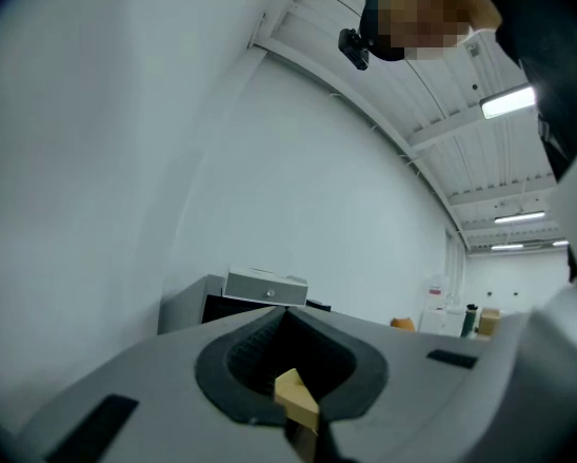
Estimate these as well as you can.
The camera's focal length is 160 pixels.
Is it the point at [294, 194] or the point at [379, 176] that's farther from the camera?
the point at [379, 176]

Camera distance of the point at [212, 235]?
0.634m

Is the point at [144, 139] more than 0.8m from where the picture was taken? True or false?
false

Distance of the point at [242, 212] from the lens?
0.706m

Distance of the point at [258, 190] from the lens?
0.746m

